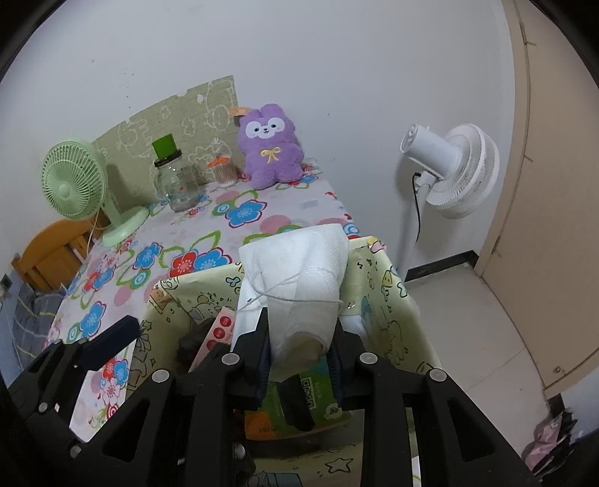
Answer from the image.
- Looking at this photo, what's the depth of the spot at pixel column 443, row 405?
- 49 mm.
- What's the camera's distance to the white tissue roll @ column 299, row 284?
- 98 mm.
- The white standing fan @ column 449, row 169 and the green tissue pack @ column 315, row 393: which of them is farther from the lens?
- The white standing fan.
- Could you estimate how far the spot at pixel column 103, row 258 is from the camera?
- 436 mm.
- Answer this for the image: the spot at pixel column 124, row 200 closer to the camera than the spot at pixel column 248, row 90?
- No.
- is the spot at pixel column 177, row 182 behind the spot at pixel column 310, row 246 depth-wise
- Yes.
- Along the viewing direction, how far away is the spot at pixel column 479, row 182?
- 389 mm.
